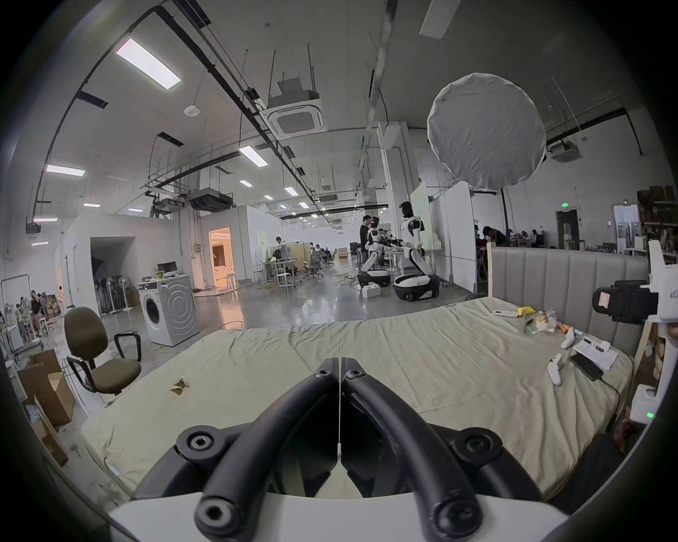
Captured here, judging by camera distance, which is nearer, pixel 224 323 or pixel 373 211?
pixel 224 323

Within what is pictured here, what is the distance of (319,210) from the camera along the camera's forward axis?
25.121 ft

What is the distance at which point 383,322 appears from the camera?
109.8 cm

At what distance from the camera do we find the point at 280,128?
291.7cm

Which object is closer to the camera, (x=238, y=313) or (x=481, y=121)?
(x=481, y=121)

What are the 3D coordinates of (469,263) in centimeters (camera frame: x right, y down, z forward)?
(200.8, -13.1, 269.2)

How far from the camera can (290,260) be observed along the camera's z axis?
608.3 cm

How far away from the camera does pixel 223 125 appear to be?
4.185 metres

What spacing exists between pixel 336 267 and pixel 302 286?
85.93 inches

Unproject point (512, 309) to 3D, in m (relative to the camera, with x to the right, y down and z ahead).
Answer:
(0.983, 0.216, 0.849)

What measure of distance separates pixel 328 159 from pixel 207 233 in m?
5.632

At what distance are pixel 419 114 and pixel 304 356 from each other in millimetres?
7062

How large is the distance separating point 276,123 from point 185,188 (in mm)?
5485

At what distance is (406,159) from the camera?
5.675 metres

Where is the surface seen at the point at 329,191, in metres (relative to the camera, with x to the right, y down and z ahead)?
(-0.426, -3.446, 8.167)

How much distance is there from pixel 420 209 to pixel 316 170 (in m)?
5.627

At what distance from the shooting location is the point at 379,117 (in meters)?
5.043

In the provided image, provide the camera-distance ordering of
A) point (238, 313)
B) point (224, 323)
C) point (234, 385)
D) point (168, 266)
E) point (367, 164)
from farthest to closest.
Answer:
point (367, 164)
point (168, 266)
point (238, 313)
point (224, 323)
point (234, 385)

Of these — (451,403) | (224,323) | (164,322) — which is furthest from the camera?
(224,323)

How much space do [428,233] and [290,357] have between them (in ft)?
12.447

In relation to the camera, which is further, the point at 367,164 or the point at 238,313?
the point at 367,164

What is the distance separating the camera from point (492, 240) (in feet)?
11.312

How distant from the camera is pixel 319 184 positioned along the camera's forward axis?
26.844 feet
